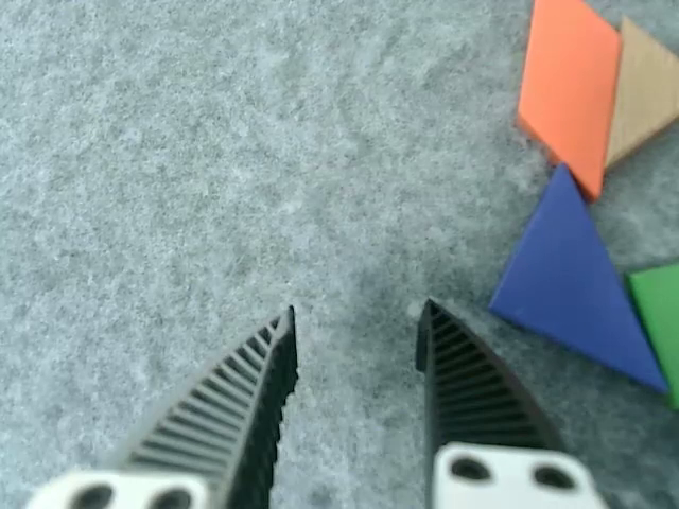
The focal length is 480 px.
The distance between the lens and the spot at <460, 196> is 15.1 centimetres.
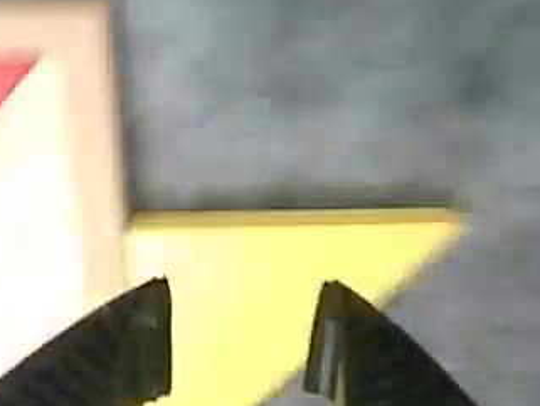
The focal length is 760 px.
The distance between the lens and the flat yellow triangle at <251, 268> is 16.0 centimetres.
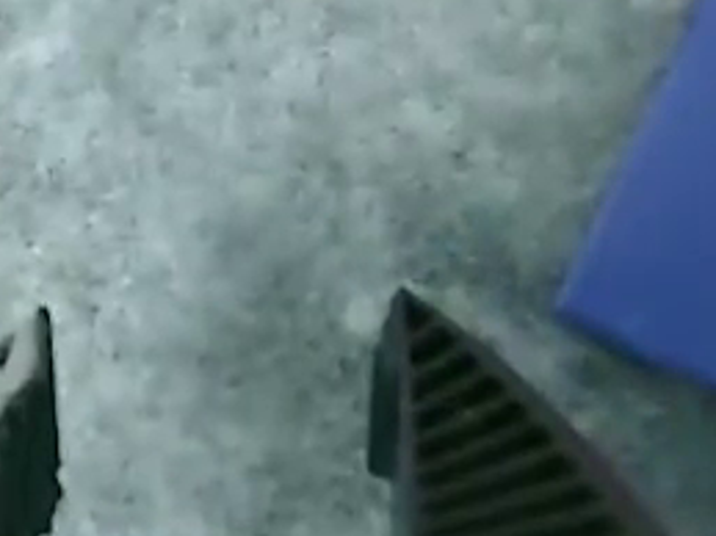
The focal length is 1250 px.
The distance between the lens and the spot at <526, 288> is 15.3 centimetres.
